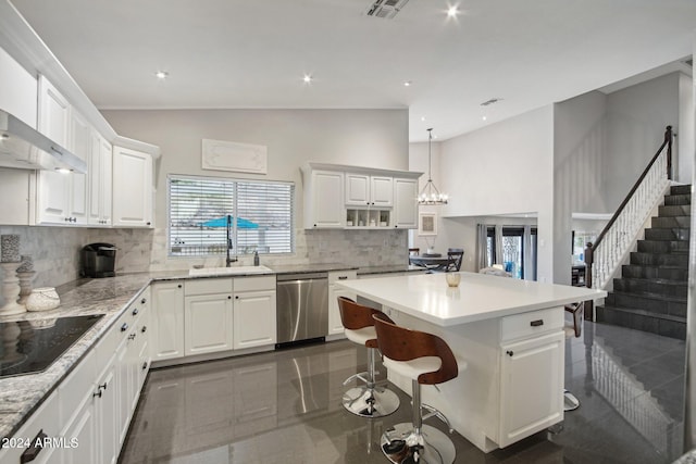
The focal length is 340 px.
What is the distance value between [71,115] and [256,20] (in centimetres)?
151

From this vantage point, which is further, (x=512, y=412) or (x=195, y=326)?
(x=195, y=326)

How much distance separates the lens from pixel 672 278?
5133 mm

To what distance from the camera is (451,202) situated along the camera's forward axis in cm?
870

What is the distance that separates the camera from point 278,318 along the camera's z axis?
12.9 ft

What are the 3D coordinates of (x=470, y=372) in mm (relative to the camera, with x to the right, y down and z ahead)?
(805, 923, 2232)

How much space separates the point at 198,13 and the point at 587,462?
3.96 meters

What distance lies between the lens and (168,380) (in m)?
3.20

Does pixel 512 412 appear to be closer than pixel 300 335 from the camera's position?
Yes

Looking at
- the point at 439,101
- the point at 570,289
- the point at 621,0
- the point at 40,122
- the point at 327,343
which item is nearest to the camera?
the point at 40,122

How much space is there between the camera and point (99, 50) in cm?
278

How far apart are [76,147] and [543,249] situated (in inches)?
273

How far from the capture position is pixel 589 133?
6.91m

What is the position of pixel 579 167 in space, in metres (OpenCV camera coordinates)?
(4.54, -1.26, 6.67)

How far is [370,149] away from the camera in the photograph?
5188mm

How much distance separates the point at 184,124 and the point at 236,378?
3043mm

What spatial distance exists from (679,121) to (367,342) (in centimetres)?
802

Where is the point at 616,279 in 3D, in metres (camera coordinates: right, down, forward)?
(4.35, 0.78, 5.50)

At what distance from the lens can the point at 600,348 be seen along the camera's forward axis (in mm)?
4074

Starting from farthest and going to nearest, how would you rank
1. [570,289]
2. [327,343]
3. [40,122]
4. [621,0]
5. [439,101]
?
[439,101] → [327,343] → [621,0] → [570,289] → [40,122]

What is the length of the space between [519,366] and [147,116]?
451 centimetres

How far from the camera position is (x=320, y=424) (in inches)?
97.7

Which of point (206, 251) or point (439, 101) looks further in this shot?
point (439, 101)
